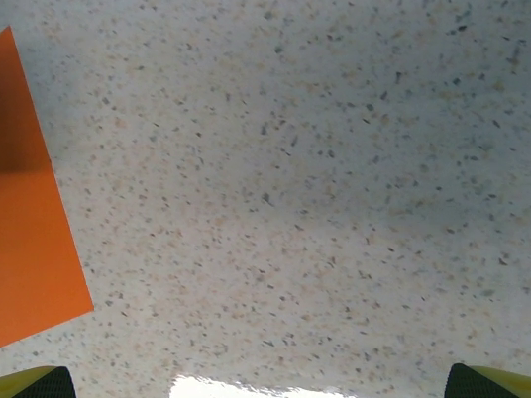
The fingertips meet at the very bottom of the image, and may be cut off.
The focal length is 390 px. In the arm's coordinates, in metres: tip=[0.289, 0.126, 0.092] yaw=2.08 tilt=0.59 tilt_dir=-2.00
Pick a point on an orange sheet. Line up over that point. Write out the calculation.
Orange sheet: at (9, 274)
Going straight down, the gripper lands at: (330, 320)
Gap right in the image: about -0.209 m
Gap up in the image: about 0.016 m
Image right, in the arm's axes = (cos(yaw), sin(yaw)) = (cos(2.08), sin(2.08)) = (-0.487, 0.873)
Image up, in the arm's axes = (-sin(yaw), cos(yaw)) = (-0.873, -0.487)
Move = gap right * image right + gap up * image up = -0.209 * (-0.487, 0.873) + 0.016 * (-0.873, -0.487) = (0.088, -0.190) m
Target = tip + move = (0.289, 0.126) + (0.088, -0.190) = (0.377, -0.064) m
Distance to move = sqrt(0.088^2 + (-0.190)^2) = 0.209 m
Lined up to begin with (within 0.02 m)? 0.209 >= 0.02, so no
